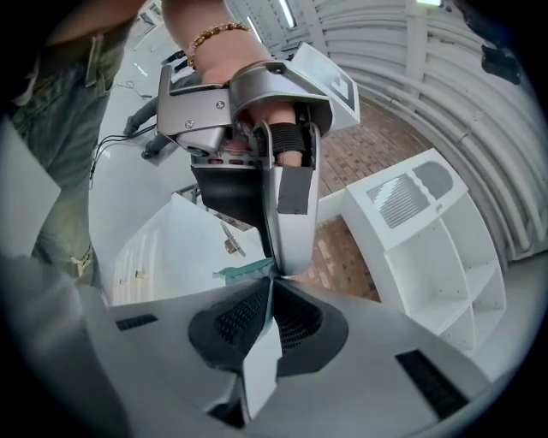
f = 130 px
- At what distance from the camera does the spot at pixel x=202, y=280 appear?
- approx. 28.7 cm
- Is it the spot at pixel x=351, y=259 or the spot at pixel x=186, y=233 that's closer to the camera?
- the spot at pixel x=186, y=233
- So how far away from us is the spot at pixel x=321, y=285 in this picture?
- approx. 66.5 cm
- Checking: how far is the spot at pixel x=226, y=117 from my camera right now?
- approx. 8.1 cm
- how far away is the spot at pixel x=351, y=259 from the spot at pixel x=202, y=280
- approx. 73.4 cm
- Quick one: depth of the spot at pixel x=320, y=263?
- approx. 71.5 cm
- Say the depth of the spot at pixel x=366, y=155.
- approx. 85.8 cm
